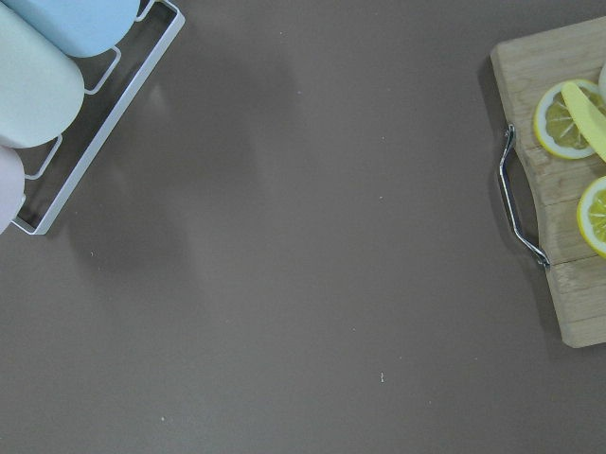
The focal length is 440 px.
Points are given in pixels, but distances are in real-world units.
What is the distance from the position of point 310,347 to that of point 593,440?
0.232 metres

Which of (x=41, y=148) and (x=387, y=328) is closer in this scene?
(x=387, y=328)

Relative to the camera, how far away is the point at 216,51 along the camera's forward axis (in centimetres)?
37.0

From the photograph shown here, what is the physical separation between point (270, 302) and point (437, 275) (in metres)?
0.137

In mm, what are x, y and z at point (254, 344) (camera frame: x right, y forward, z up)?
(-41, 365, -95)

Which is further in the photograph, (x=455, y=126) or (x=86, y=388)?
(x=86, y=388)

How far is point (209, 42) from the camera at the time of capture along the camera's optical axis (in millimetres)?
370

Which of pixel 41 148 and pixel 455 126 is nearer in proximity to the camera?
pixel 455 126

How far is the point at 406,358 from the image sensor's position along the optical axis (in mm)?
354

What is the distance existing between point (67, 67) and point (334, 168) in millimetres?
202

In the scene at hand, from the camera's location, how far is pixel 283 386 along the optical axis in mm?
362

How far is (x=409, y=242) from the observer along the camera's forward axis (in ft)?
1.163

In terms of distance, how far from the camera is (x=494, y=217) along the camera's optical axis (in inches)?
13.74

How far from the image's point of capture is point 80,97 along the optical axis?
0.298 metres

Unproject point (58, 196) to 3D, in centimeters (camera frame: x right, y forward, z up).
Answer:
(-20.7, 37.1, 2.8)

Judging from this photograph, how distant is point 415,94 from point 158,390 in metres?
0.325

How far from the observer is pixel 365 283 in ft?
1.172

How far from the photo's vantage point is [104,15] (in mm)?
272

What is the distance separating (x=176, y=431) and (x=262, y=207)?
202 millimetres

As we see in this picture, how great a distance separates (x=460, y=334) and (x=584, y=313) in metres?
0.090

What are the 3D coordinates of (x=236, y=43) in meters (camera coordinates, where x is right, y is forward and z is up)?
(-0.056, 0.368, 0.156)
